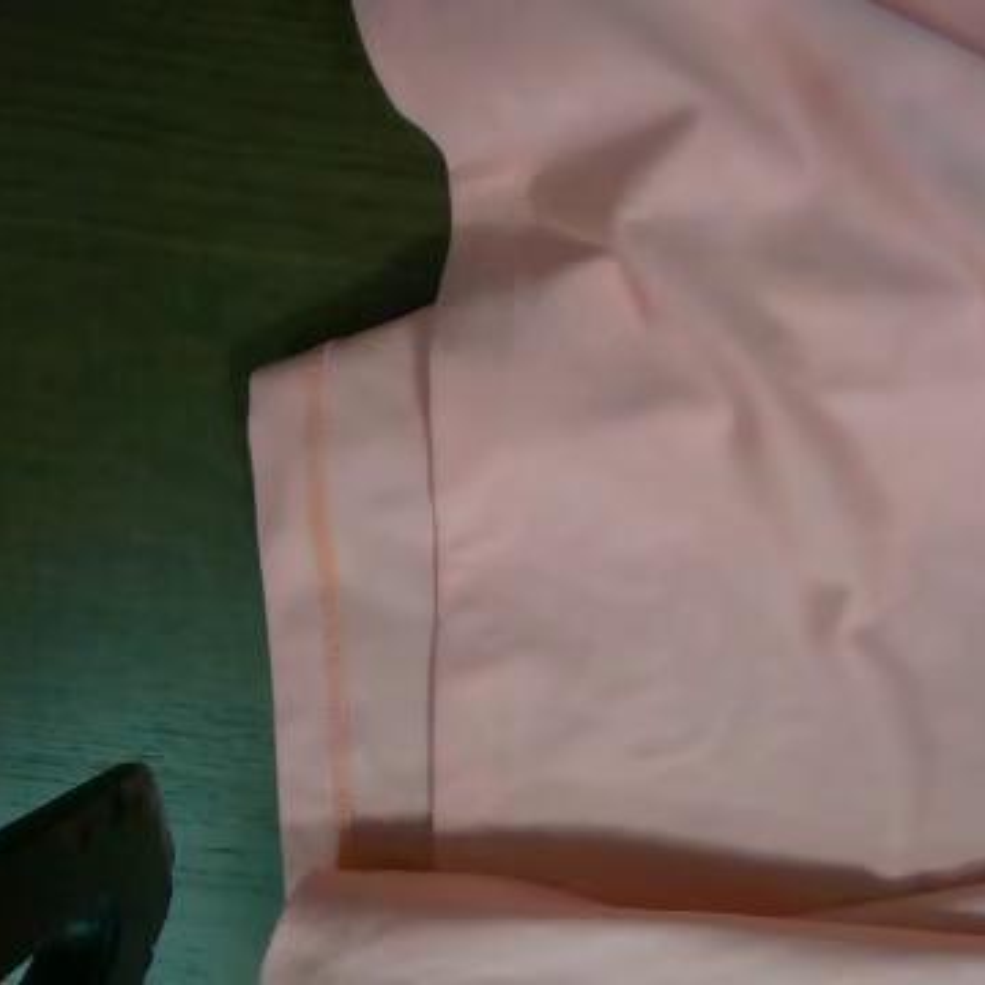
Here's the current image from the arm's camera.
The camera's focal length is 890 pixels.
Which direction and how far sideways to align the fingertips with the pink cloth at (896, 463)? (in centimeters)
That's 7.2 cm right.
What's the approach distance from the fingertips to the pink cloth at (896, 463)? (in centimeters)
12.9 cm more.
